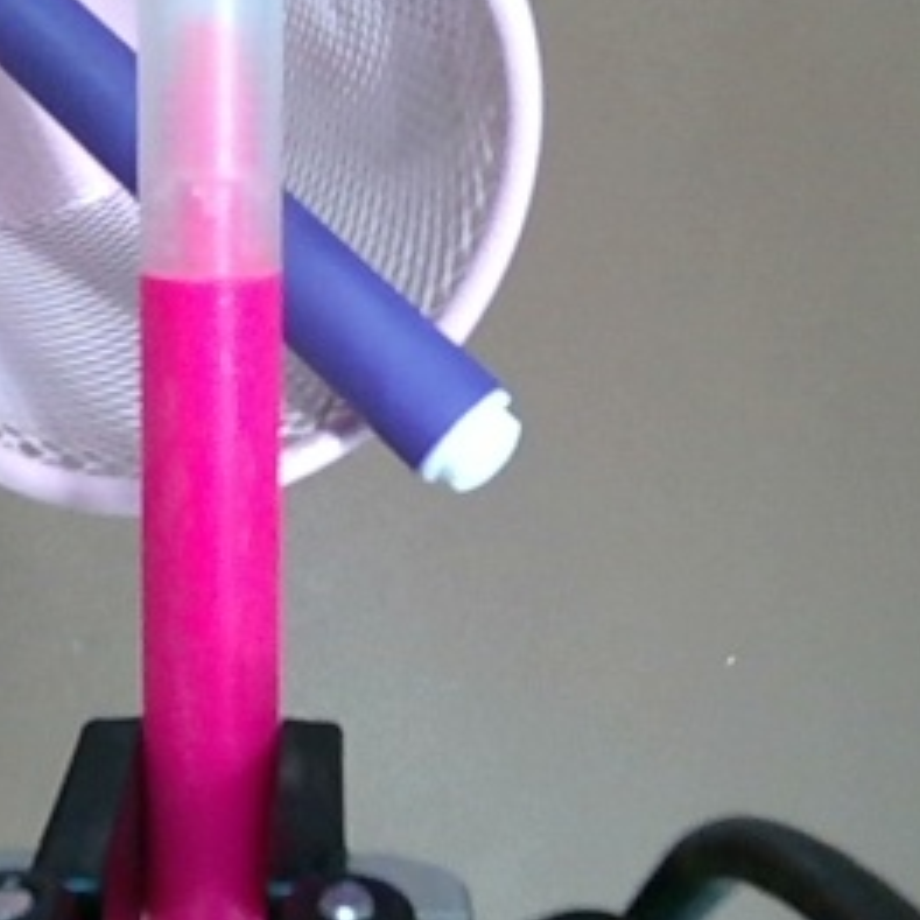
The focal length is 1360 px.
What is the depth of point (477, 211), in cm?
18.6
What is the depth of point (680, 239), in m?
0.333
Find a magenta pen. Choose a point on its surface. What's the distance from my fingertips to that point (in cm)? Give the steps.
Where the fingertips would meet: at (216, 806), depth ≈ 16.4 cm
Magenta pen: at (215, 589), depth ≈ 14.3 cm
Forward = object depth - fingertip depth = 14.3 - 16.4 = -2.1 cm
Right of the fingertips ≈ 0.1 cm
Down from the fingertips ≈ -3.1 cm
Distance = √(forward² + right² + down²) = √((-2.1)² + 0.1² + (-3.1)²) = 3.7 cm
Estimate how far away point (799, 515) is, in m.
0.402
